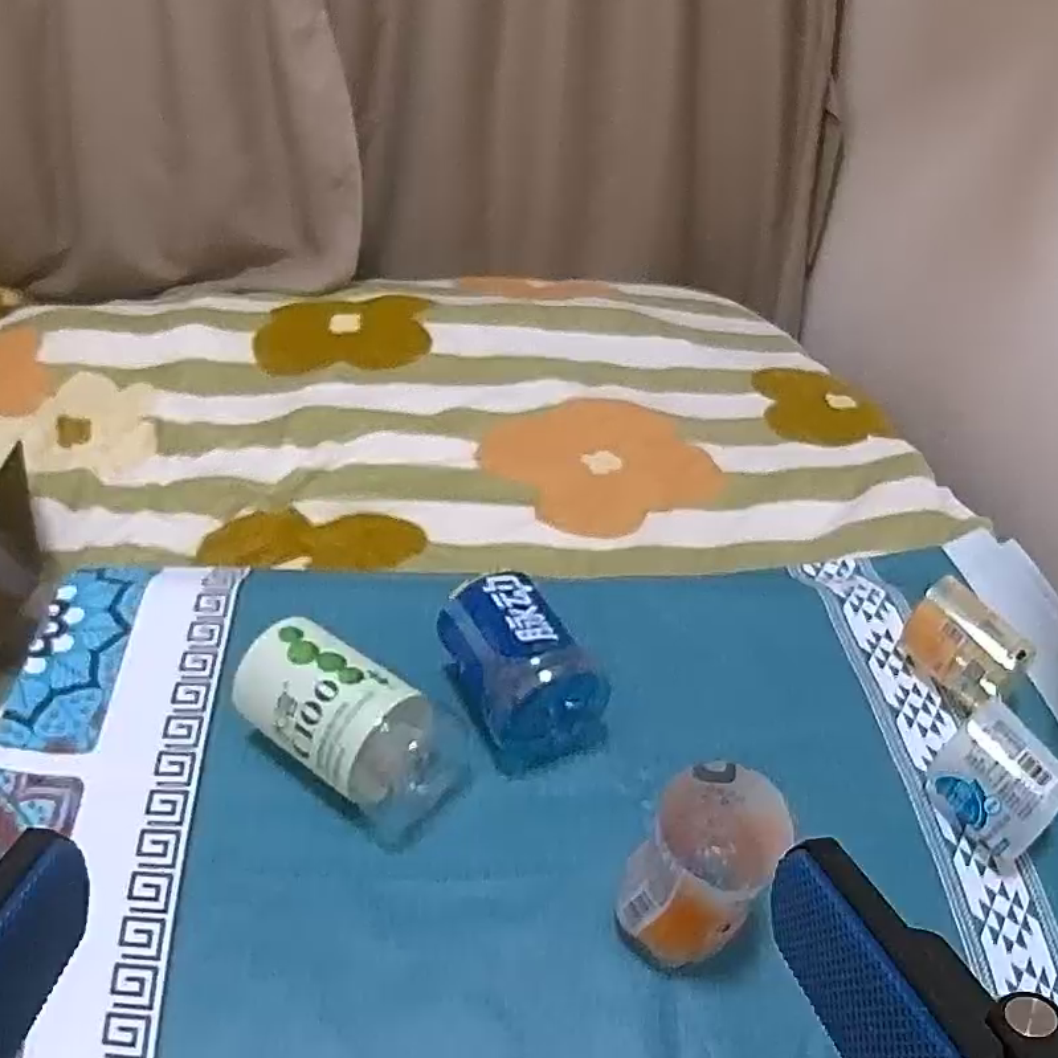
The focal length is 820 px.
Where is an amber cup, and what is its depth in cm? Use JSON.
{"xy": [964, 641], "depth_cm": 41.6}
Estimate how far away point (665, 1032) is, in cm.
30.6
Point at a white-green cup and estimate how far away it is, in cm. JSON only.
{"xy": [338, 710], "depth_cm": 36.4}
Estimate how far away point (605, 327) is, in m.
1.188
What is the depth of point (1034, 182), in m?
0.775
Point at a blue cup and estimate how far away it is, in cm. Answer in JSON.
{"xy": [523, 657], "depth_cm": 38.8}
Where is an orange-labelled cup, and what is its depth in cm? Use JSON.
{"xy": [699, 865], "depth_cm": 28.3}
